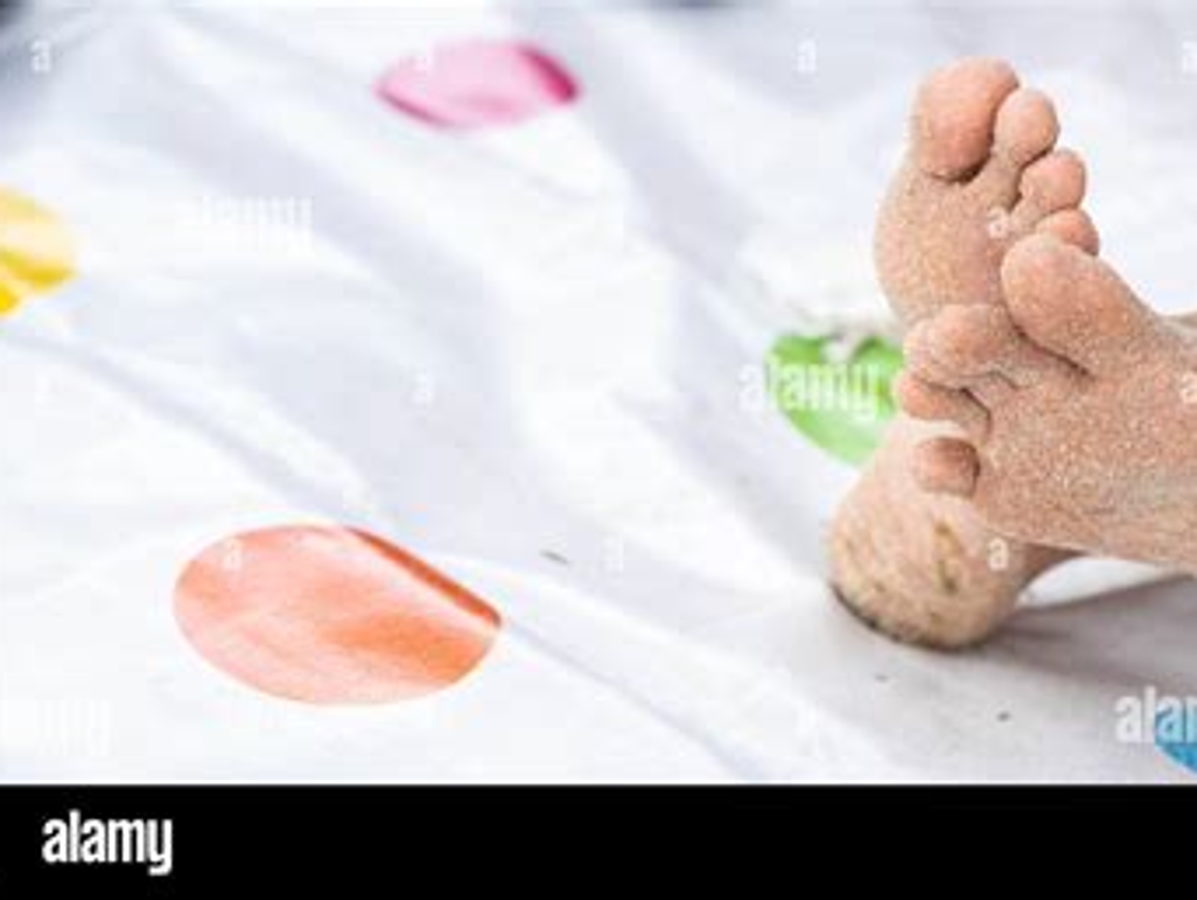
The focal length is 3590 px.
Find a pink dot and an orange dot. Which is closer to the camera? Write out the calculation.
Pink dot: at (477, 85), depth: about 198.1 cm
Orange dot: at (330, 618), depth: about 154.5 cm
Compare the depths: 154.5 < 198.1
Closer to the camera: orange dot
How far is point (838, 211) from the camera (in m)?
1.91
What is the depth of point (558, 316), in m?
1.79
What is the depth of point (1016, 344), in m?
1.36
